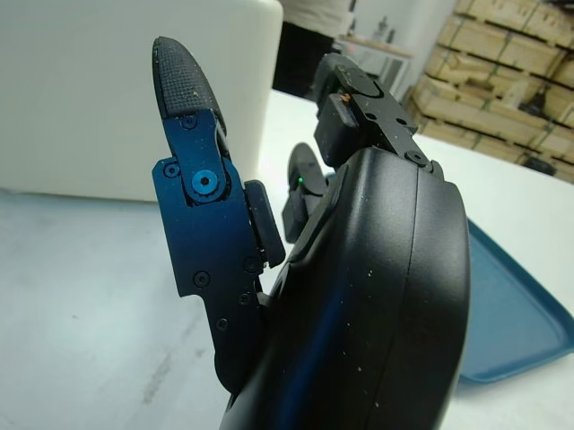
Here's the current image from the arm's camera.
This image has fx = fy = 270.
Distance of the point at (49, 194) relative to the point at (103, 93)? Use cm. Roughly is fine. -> 11 centimetres
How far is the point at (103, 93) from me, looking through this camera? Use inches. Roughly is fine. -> 7 inches
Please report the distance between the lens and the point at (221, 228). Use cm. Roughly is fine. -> 7 centimetres
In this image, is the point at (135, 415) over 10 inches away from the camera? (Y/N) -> N
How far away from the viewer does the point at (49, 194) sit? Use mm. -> 230 millimetres
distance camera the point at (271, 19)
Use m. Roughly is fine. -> 0.17 metres
